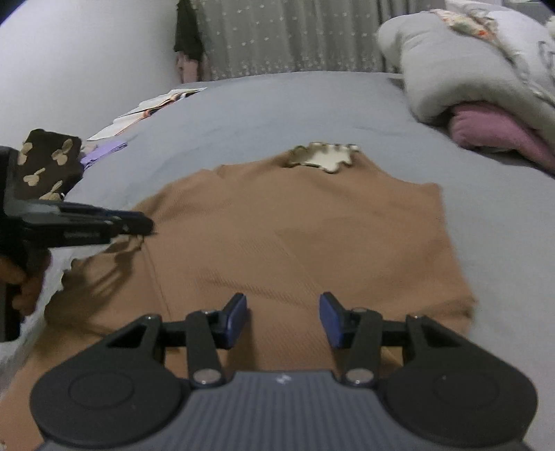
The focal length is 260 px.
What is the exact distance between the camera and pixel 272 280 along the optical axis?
18.3 centimetres

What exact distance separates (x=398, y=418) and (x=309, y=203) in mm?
227

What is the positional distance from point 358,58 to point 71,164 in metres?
2.170

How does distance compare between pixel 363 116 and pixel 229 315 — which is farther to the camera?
pixel 363 116

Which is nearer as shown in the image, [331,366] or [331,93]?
[331,366]

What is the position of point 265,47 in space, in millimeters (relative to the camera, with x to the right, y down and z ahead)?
(-158, -1727, 1840)

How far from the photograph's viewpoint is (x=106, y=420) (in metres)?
0.033

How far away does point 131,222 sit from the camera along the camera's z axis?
0.215m

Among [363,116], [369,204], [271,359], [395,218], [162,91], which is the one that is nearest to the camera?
[271,359]

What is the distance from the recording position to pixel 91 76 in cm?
118.9

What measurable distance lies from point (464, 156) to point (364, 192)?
22.7 centimetres

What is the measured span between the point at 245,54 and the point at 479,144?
7.693ft

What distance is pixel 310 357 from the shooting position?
0.132m

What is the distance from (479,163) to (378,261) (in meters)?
0.289

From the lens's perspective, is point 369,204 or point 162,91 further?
point 162,91

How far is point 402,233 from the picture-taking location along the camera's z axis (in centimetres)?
19.0

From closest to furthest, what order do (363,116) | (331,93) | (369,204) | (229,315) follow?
(229,315), (369,204), (363,116), (331,93)

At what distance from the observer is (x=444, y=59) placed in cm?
32.5

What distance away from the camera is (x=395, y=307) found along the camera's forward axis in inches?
5.72

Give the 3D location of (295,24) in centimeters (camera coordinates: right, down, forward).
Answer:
(10.4, -183.4, 162.6)

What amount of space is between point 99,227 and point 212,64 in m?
2.605

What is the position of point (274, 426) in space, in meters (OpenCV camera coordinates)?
(-0.002, 0.036, 0.040)

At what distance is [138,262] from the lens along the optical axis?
0.705 feet
